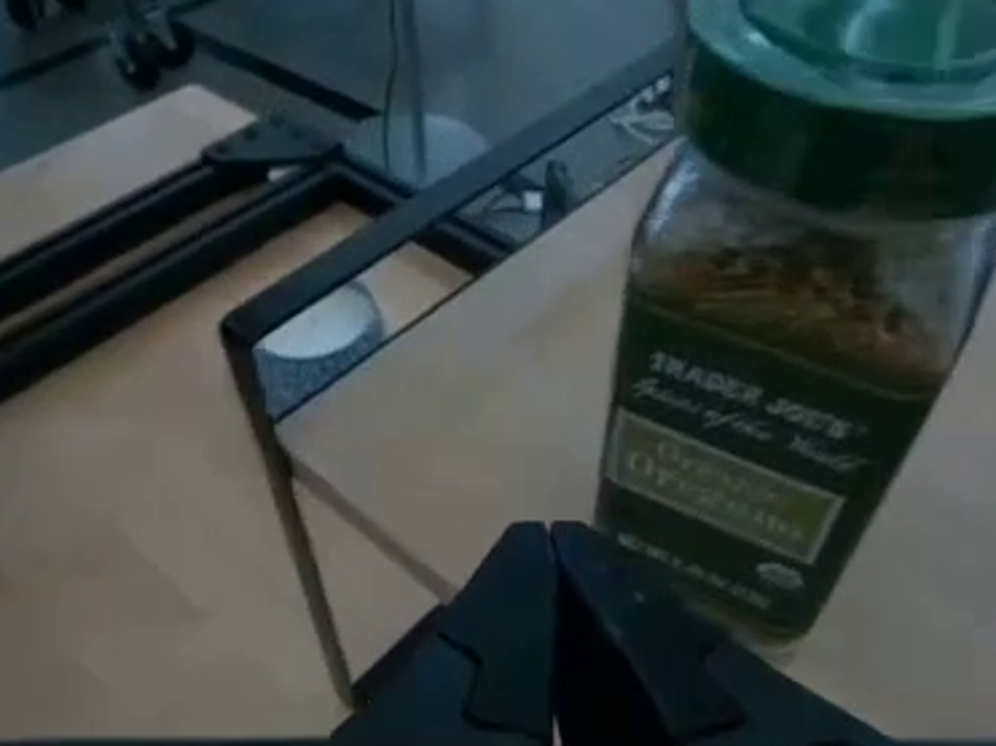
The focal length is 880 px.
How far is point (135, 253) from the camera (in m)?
0.465
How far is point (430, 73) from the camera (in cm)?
209.9
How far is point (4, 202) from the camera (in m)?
0.516
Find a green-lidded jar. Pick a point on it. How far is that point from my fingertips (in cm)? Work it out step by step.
Where the fingertips would meet: pixel (551, 557), depth: about 10.9 cm
Green-lidded jar: pixel (903, 89), depth: about 8.7 cm
Ahead = object depth - fingertip depth = 8.7 - 10.9 = -2.2 cm
Right of the fingertips: about 3.3 cm
Down from the fingertips: about -5.1 cm
Total distance = sqrt(ahead^2 + right^2 + down^2) = sqrt((-2.2)^2 + 3.3^2 + (-5.1)^2) = 6.5 cm
